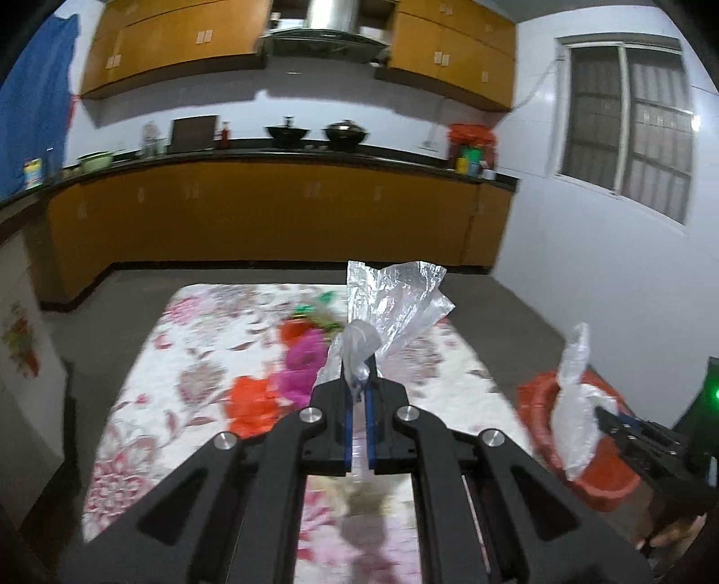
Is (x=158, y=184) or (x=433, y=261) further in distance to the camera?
(x=433, y=261)

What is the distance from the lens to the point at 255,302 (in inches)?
19.65

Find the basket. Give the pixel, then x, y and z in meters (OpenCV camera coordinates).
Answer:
(535,400), at (0.278, 0.167, 0.343)

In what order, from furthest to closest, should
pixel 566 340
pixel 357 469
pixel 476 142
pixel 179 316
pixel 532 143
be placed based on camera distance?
pixel 476 142, pixel 532 143, pixel 566 340, pixel 179 316, pixel 357 469

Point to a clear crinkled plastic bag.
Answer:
[396,306]

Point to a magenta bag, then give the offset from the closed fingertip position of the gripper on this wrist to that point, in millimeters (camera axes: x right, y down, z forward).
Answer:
[306,360], offset (-54, 36, 154)

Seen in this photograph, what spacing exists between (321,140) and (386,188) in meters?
0.701

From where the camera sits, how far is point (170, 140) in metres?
1.521

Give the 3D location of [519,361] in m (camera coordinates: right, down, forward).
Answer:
(0.826, 0.348, 1.205)

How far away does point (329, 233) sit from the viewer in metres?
1.708

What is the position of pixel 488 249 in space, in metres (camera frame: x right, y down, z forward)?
(1.053, -0.354, 2.028)

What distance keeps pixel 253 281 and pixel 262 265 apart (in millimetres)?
215

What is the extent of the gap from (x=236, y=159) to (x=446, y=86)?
1.609 meters

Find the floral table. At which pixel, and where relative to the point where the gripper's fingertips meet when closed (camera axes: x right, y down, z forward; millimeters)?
[189,360], offset (-247, 63, 213)

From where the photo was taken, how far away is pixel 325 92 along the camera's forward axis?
1694 millimetres

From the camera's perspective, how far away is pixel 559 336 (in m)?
1.439

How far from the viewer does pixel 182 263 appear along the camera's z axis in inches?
63.44

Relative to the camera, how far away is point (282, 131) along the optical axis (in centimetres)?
149.6

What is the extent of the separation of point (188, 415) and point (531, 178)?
2266 millimetres

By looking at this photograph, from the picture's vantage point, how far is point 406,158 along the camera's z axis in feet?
6.763

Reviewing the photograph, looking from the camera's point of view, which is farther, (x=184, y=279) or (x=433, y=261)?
(x=433, y=261)
